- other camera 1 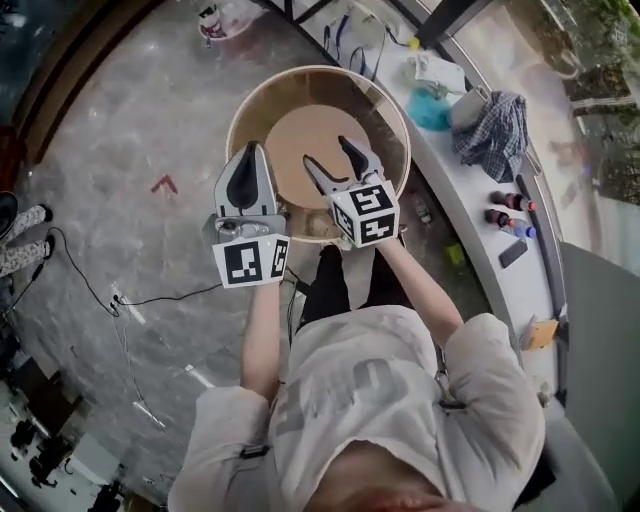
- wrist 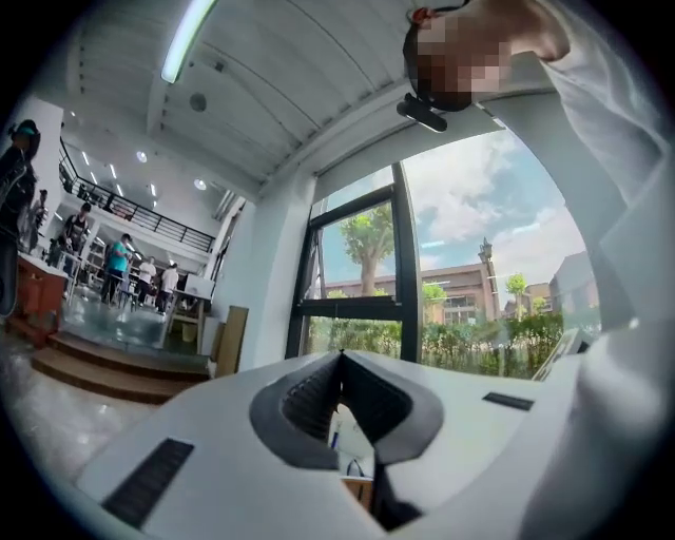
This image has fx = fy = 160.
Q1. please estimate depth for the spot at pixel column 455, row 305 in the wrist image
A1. About 25.7in from the camera.

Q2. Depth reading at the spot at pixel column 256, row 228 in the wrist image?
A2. I'd say 72.0in.

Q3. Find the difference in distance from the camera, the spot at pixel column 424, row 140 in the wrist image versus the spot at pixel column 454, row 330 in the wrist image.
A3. by 9.2in

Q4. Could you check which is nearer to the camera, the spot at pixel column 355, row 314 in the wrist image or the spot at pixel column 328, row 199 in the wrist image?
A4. The spot at pixel column 355, row 314 in the wrist image is closer to the camera.

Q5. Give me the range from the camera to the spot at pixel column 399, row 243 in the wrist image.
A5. Maybe 33.2in.

